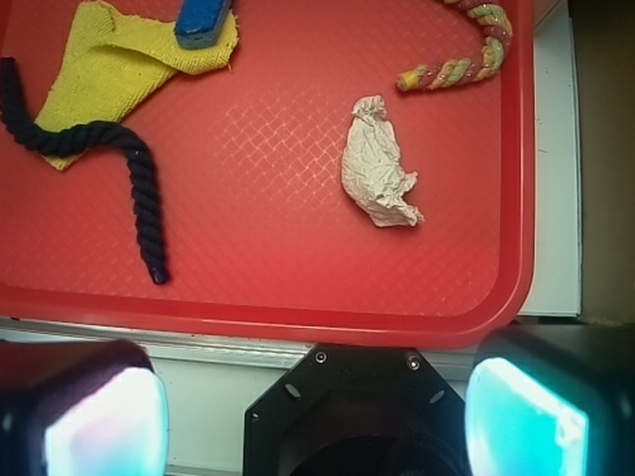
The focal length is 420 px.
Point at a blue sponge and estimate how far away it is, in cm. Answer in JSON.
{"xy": [206, 1], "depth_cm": 27.3}
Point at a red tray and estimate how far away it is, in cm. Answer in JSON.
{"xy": [298, 288], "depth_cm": 28.1}
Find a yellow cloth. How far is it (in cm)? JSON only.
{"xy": [123, 53], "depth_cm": 28.8}
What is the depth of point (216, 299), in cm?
28.1
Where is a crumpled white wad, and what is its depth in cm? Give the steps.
Position in the image: (379, 161)
Edge pixels: (353, 121), (400, 225)
Span in pixels = √((400 − 353)² + (225 − 121)²) = 114 px
Real span ≈ 7.3 cm
Distance = focal length × real span ÷ span in pixels = 420 × 7.3 ÷ 114 = 26.9 cm
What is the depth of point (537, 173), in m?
0.288
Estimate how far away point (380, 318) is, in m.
0.275
